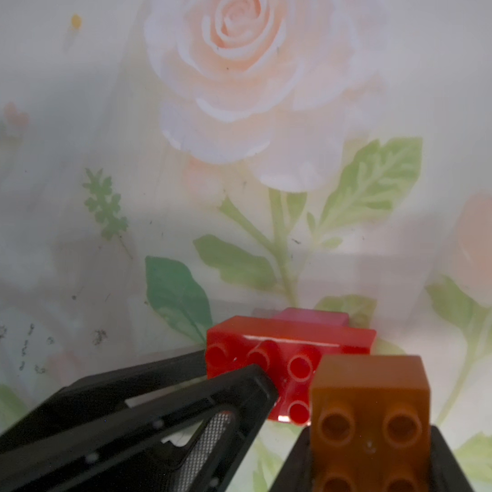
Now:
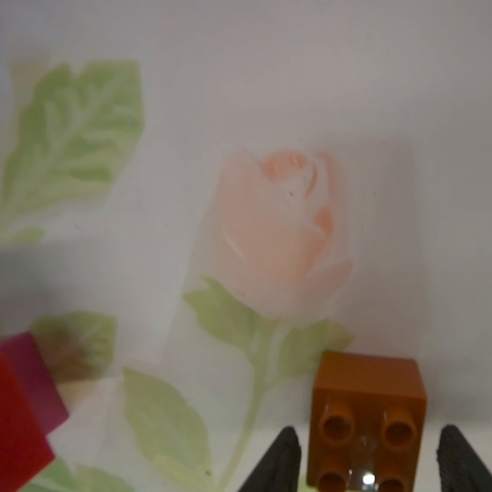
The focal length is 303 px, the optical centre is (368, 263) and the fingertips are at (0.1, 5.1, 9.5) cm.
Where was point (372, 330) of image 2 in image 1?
out of view
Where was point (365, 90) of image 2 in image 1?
out of view
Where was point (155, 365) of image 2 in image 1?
[396, 335]
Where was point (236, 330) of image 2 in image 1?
[459, 314]
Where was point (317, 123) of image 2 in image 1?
out of view
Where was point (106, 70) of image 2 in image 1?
[401, 142]
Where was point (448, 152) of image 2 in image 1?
out of view
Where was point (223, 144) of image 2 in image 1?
[469, 186]
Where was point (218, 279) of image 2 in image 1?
[451, 277]
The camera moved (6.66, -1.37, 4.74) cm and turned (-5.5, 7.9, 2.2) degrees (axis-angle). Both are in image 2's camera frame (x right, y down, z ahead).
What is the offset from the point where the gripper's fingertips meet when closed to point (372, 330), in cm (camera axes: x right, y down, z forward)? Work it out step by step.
Match in image 1: out of view, so can't triangulate
Estimated depth ≈ 10.0 cm
Right of the camera = (x - centre x) × depth / focal length = (372 - 368) × 10.0 / 303 = 0.1 cm
Down from the camera = (y - centre y) × depth / focal length = (330 - 263) × 10.0 / 303 = 2.2 cm
From the fingertips = (right, down, depth) - fingertips = (0.1, 2.2, 10.0) - (0.1, 5.1, 9.5) = (0.0, -2.9, 0.5) cm
Between the fingers? no
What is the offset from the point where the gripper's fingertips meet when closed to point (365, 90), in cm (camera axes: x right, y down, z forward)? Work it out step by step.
Match in image 1: out of view, so can't triangulate
Estimated depth ≈ 8.5 cm
Right of the camera ≈ -0.1 cm
Down from the camera ≈ -4.5 cm
From the fingertips = (right, down, depth) - fingertips = (-0.1, -4.5, 8.5) - (0.1, 5.1, 9.5) = (-0.2, -9.6, -1.0) cm
Between the fingers? no
